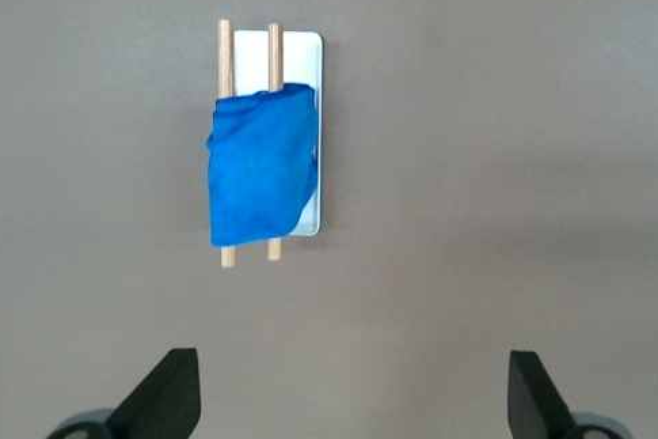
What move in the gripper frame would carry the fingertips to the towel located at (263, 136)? 11.0 centimeters left; 7.7 centimeters up; 35.6 centimeters forward
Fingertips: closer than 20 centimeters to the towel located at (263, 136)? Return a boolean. false
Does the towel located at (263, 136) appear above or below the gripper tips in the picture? above
